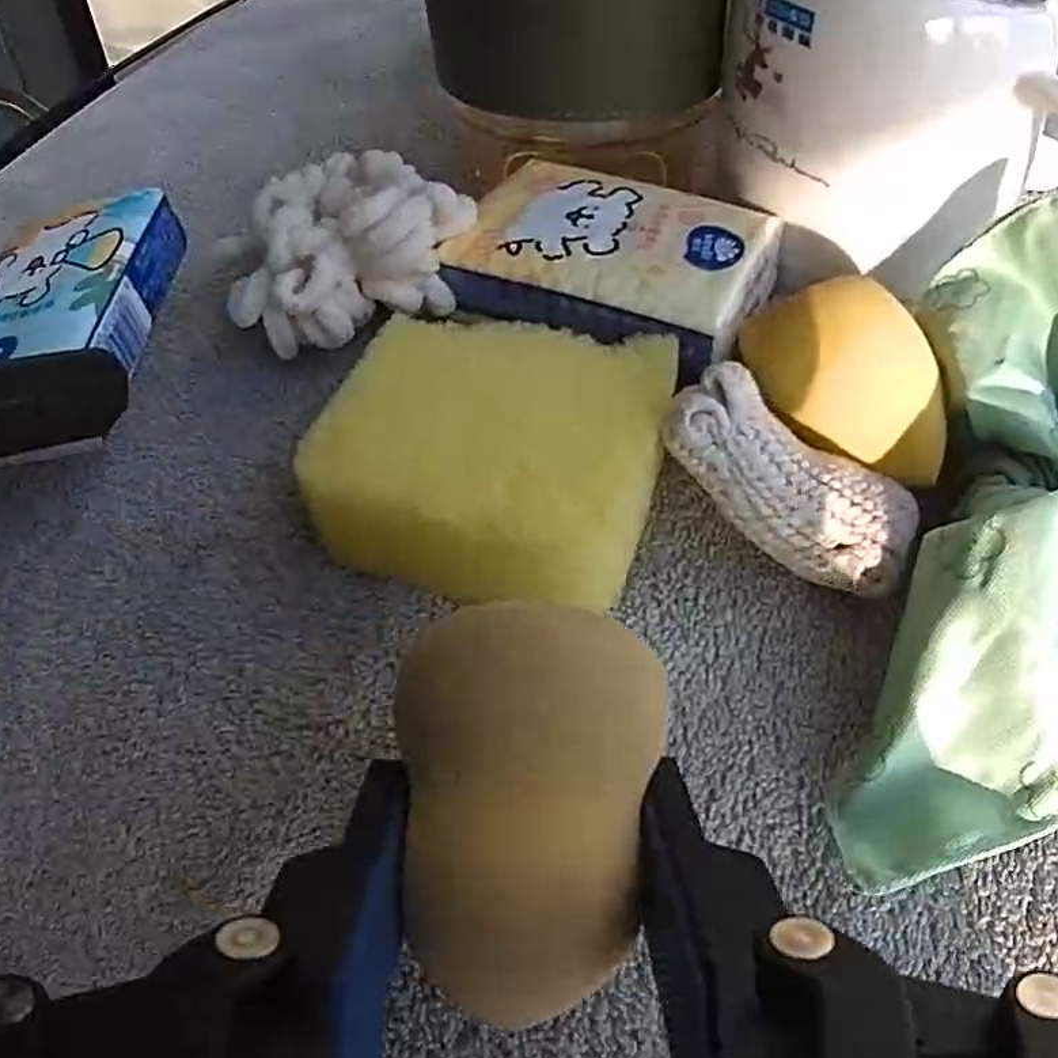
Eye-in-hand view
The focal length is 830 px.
[INFO] more distant: the tan makeup sponge or the yellow sponge block: yellow sponge block
[INFO] the tan makeup sponge width (m): 0.029
